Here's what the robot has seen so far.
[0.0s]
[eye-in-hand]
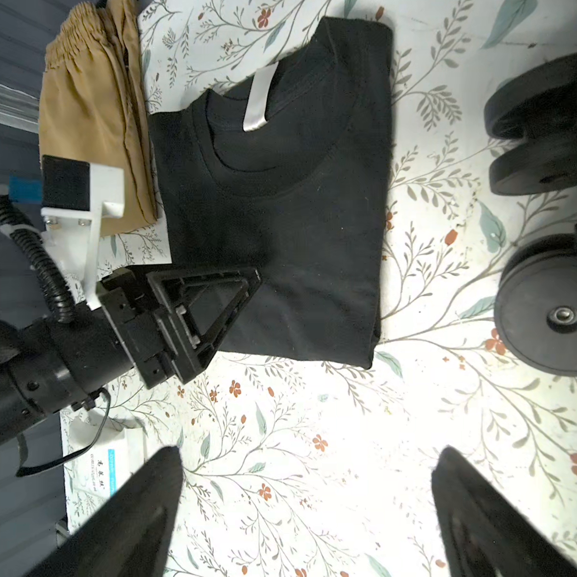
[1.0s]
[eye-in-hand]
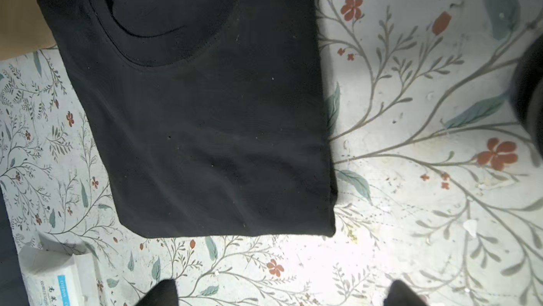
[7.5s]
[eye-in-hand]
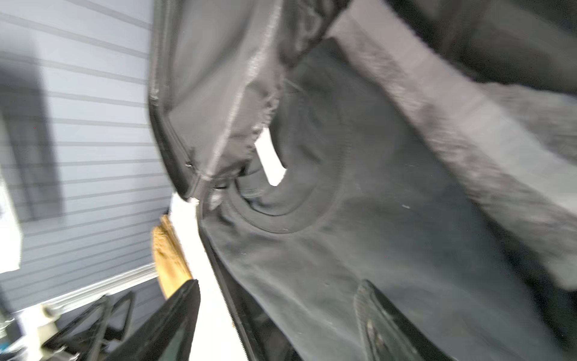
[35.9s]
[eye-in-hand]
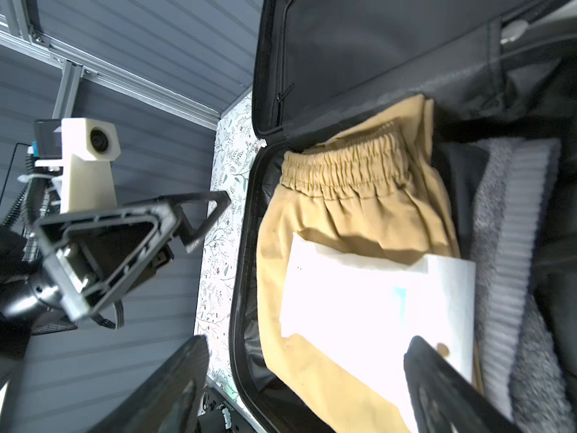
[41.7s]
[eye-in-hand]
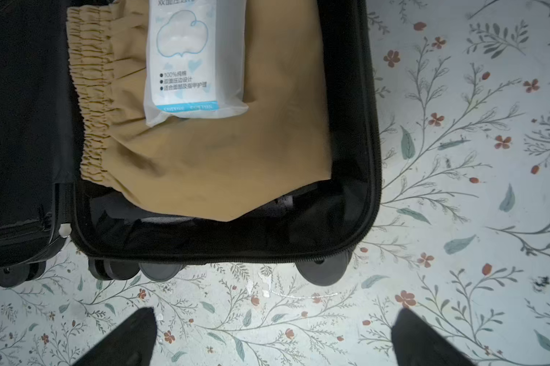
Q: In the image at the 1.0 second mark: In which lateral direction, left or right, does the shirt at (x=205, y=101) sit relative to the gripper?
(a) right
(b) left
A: b
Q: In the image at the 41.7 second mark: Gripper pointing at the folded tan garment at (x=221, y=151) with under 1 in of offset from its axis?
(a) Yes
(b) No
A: b
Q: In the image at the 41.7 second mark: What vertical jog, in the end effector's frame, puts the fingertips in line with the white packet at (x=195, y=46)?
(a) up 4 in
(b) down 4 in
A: a
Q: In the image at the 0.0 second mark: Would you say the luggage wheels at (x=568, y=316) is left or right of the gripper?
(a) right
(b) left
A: a
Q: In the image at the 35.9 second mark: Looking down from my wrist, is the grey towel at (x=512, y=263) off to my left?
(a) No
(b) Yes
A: a
